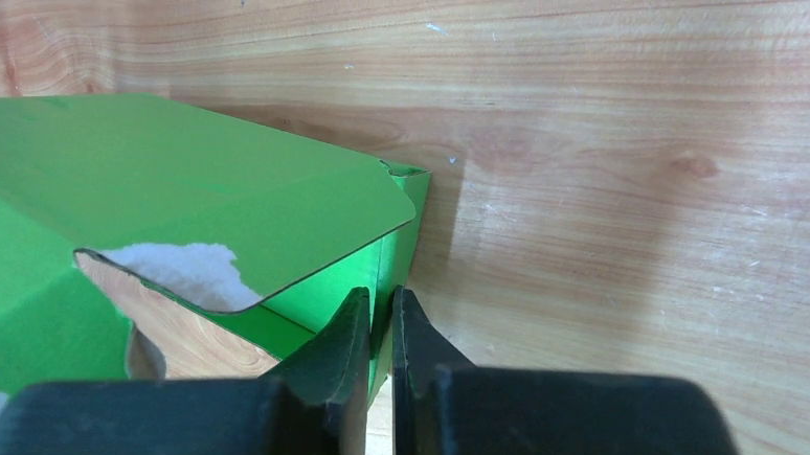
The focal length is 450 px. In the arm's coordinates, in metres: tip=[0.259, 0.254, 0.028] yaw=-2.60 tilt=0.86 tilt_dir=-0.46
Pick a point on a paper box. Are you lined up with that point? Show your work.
Paper box: at (193, 199)
Going straight down, the gripper lands at: (387, 290)
Error right in the image ≈ -0.003 m
Error up in the image ≈ 0.038 m
Image right, in the arm's axes = (cos(yaw), sin(yaw)) = (cos(-2.60), sin(-2.60)) = (-0.857, -0.516)
Image up, in the arm's axes = (-sin(yaw), cos(yaw)) = (0.516, -0.857)
Move = error right × image right + error up × image up = -0.003 × (-0.857, -0.516) + 0.038 × (0.516, -0.857) = (0.022, -0.031) m
Target = tip + move = (0.259, 0.254) + (0.022, -0.031) = (0.281, 0.223) m
Length of the move = √(0.022² + (-0.031)²) = 0.038 m
Lined up (within 0.02 m)? 0.038 ≥ 0.02, so no
